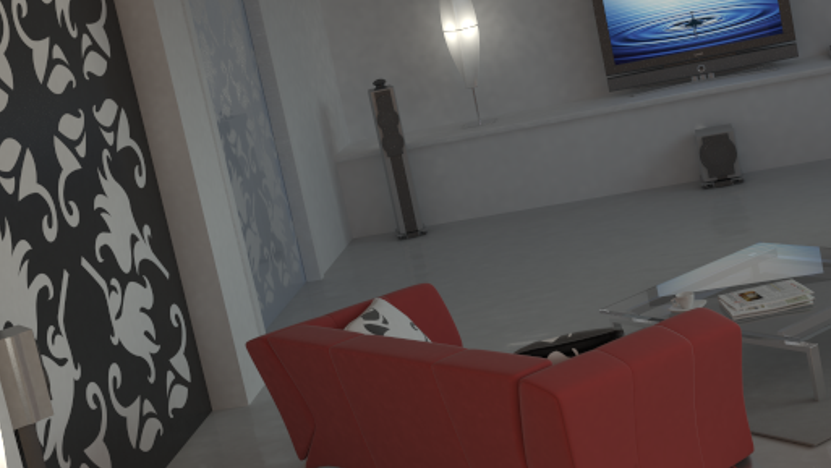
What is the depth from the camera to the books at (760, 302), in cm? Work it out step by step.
Opposite edges: (724, 310), (811, 290)
True span parallel to the image plane ≈ 38.8 cm
Apparent span = √((811 − 724)² + (310 − 290)²) = 89 px
Focal length ≈ 1440 px
Distance from the camera = focal length × true span ÷ apparent span = 1440 × 38.8 ÷ 89 = 627.8 cm
